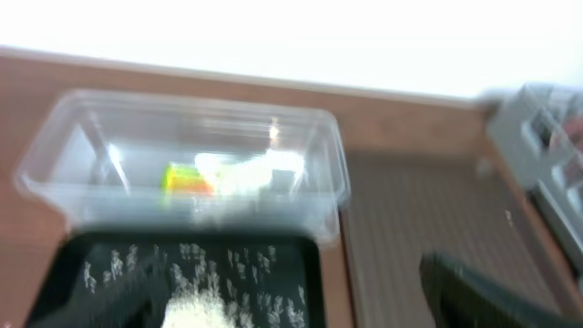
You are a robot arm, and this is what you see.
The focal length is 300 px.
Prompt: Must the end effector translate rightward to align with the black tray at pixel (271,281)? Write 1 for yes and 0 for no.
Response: 0

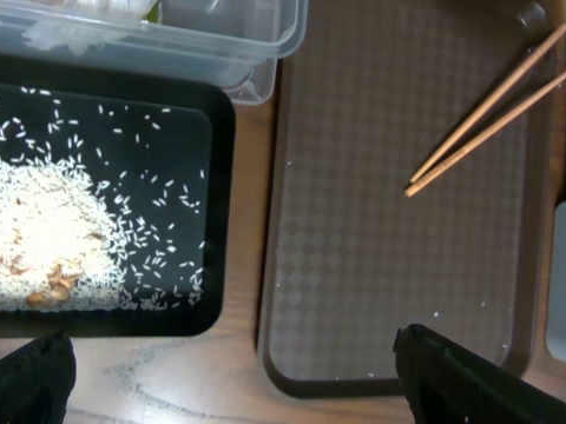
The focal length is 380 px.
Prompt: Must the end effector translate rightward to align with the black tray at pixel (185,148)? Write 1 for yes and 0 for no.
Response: 0

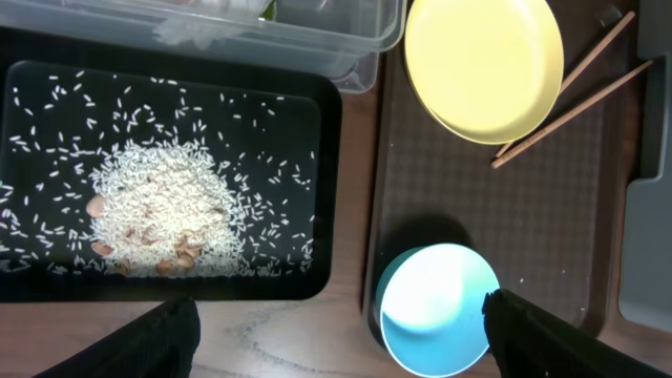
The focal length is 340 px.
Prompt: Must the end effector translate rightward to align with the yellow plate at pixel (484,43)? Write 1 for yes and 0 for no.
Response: 1

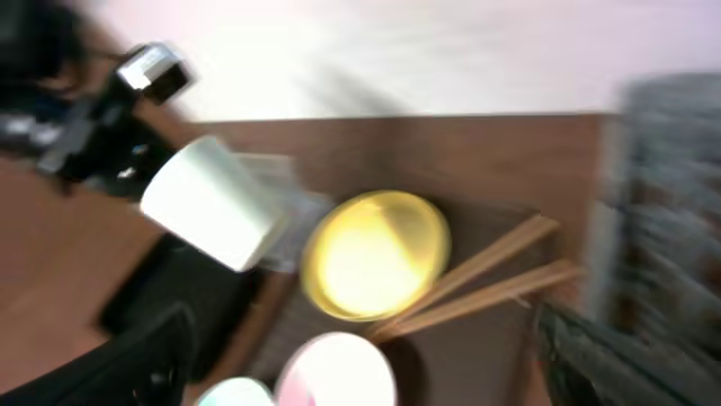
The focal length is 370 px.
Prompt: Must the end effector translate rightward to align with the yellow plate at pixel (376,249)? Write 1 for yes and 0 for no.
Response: 1

